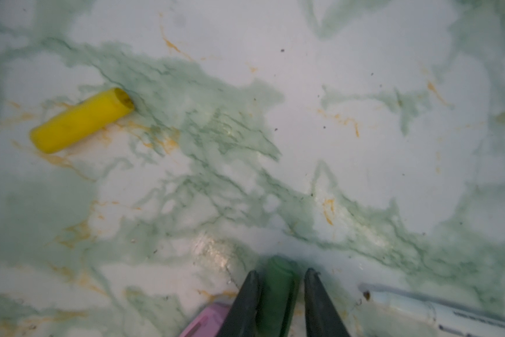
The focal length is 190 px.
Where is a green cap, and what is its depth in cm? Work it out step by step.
Position in the image: (278, 296)
Edges: (260, 301), (294, 306)
Size in pixels = sqrt((294 - 260)^2 + (306 - 301)^2) = 34 px
Real size: about 1.6 cm
Distance = focal length * real size / size in pixels = 190 * 1.6 / 34 = 8.9 cm
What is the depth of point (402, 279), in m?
0.097
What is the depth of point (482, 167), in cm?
9.4
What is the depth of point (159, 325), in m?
0.100
